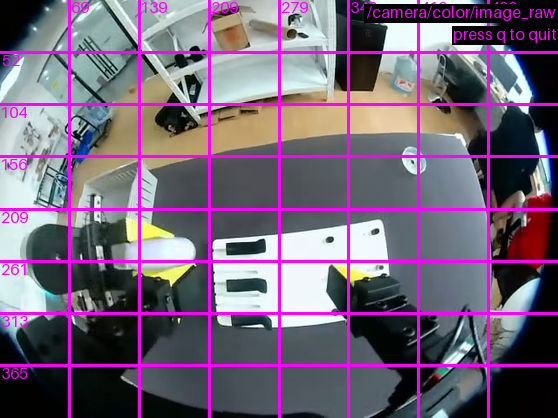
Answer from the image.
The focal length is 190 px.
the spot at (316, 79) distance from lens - 1194 millimetres
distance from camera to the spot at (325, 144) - 341 millimetres
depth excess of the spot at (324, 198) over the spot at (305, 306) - 55 millimetres
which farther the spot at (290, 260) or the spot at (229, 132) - The spot at (229, 132)
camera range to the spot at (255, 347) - 248 millimetres
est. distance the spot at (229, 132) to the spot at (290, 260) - 1302 millimetres
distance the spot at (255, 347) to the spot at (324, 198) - 292 millimetres
